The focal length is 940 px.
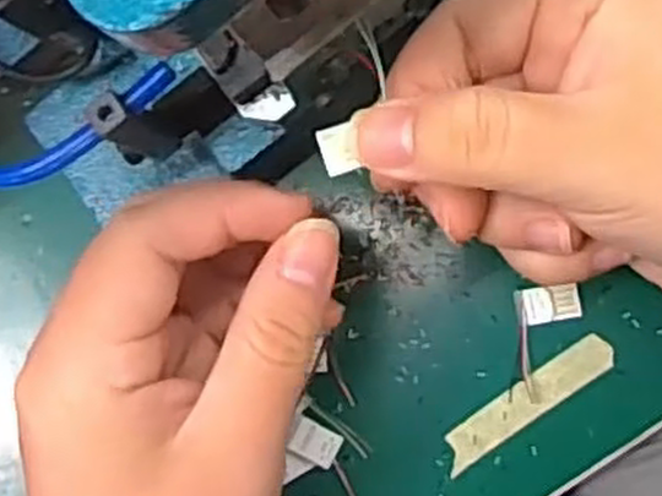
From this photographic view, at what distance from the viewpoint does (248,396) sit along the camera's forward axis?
0.235 meters

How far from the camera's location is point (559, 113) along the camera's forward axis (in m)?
0.208

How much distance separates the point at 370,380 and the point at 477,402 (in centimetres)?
3.6

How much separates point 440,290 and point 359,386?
0.136 ft

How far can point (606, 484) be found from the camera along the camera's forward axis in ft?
1.732

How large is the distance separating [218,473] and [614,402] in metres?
0.136

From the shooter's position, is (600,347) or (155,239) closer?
(155,239)

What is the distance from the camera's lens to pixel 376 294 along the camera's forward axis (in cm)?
31.4

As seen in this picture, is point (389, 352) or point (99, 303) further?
point (389, 352)

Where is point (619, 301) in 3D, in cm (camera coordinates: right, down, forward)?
(9.3, 1.7, 30.0)

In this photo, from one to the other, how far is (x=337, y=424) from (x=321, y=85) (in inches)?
4.42

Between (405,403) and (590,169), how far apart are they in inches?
4.97

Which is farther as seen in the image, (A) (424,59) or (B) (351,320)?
(B) (351,320)

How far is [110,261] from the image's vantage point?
22.7 centimetres

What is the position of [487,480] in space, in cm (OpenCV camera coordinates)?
(5.1, 7.5, 30.5)

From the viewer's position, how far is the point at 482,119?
0.208m

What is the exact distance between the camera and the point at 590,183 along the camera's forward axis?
0.211 meters

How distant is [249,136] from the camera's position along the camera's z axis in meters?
0.288

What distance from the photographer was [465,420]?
0.308 meters

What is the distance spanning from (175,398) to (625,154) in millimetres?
123

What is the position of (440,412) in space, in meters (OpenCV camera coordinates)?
(0.036, 0.054, 0.309)
